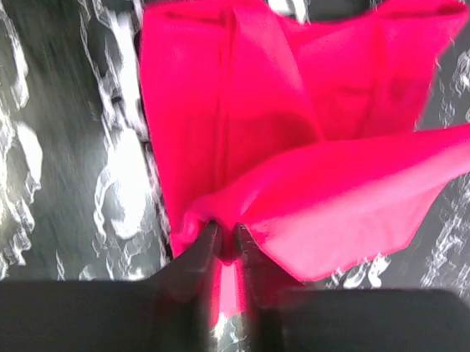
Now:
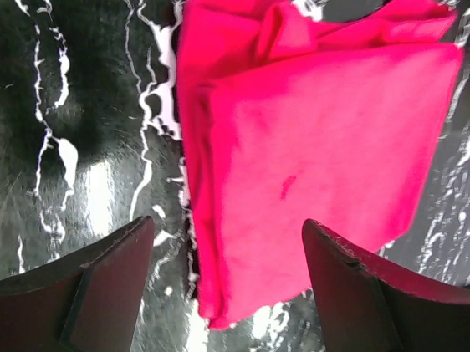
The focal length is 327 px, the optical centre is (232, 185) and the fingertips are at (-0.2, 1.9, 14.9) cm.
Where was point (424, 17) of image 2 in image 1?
[433, 13]
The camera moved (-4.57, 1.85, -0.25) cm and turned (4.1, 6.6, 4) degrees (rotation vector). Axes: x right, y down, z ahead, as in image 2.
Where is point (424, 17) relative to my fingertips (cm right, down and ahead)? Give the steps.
In image 1: (433, 13)
Lens distortion: small
Without the rotation = (433, 13) rotated by (-4.1, -6.6, -4) degrees = (368, 40)
Parallax in x = 368 - 424 = -56 px
Pixels from centre = 368 - 232 = 136 px
Depth = (focal length * move right - pixels from centre * move ahead) / parallax = (327 * (-4.57) - 136 * (-0.25)) / (-56) = (-1494.39 - (-34)) / (-56) = -1460.39 / (-56) = 26.1 cm
Right of the camera ~ 15.6 cm
Down from the camera ~ -13.6 cm
Offset = (right, down, depth) - fingertips = (15.6, -13.6, 26.1) - (-0.2, 1.9, 14.9) = (15.8, -15.5, 11.2) cm
If I closed now, would that point be between the fingertips? no
